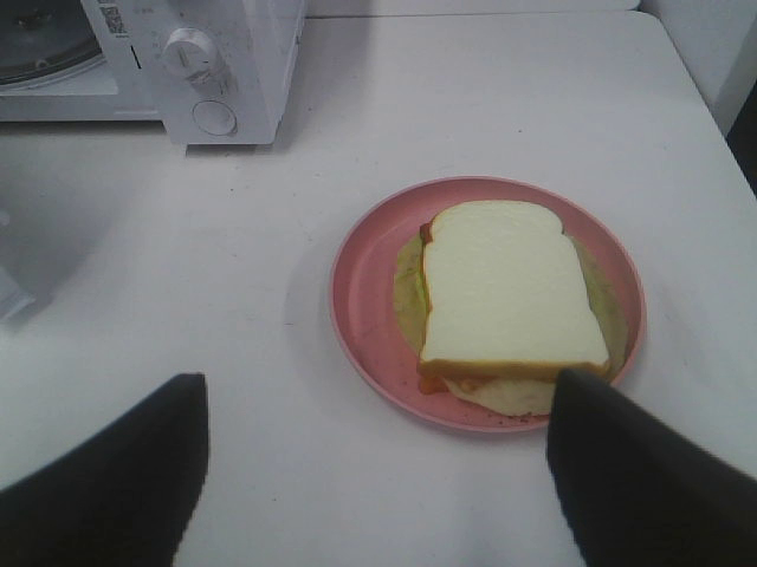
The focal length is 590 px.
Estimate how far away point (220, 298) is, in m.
0.44
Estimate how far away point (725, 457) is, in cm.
35.3
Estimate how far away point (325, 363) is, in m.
0.40
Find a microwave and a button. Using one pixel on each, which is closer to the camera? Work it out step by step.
Microwave: at (204, 67), depth: about 44.7 cm
Button: at (214, 117), depth: about 50.1 cm
Comparison: 44.7 < 50.1
Closer: microwave
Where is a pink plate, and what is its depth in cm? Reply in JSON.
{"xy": [374, 345], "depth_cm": 40.2}
